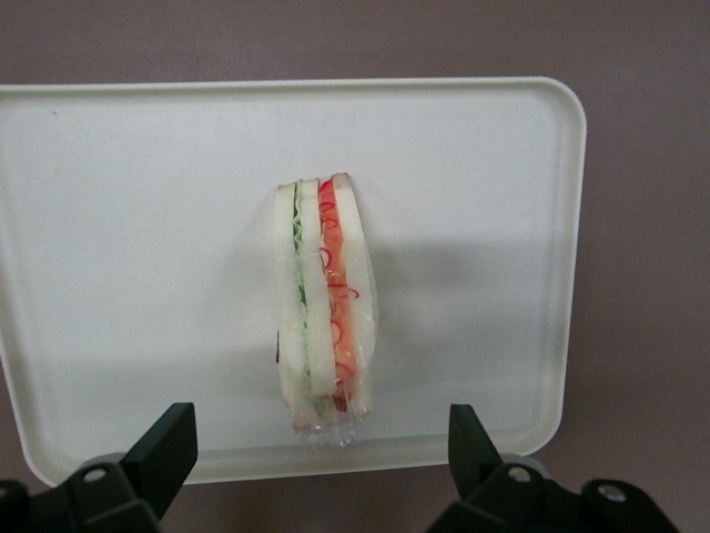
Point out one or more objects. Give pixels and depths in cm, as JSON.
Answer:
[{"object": "sandwich", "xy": [322, 301], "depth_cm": 21.8}, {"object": "cream tray", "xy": [133, 222], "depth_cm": 27.1}]

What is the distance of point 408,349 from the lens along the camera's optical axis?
30.5 cm

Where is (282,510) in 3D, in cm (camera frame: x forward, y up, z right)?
(32.8, -18.2, -5.8)

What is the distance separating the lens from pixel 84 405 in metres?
0.295

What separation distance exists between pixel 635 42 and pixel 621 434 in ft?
0.925

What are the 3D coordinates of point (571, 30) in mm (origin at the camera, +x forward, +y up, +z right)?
(266, 151, 133)

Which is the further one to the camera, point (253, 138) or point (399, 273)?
point (399, 273)

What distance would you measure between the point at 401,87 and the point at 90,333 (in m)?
0.257

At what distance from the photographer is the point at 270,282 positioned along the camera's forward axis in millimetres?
286

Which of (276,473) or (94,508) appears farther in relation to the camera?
(276,473)

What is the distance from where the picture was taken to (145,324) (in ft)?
0.937

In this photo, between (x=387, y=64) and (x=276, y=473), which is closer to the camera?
(x=387, y=64)

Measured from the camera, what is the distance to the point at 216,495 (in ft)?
1.052

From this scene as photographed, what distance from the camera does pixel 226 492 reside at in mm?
321

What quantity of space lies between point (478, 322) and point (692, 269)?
161 millimetres

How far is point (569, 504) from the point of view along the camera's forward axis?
0.099 metres

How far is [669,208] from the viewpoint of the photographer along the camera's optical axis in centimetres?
29.7

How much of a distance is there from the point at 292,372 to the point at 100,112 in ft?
0.637
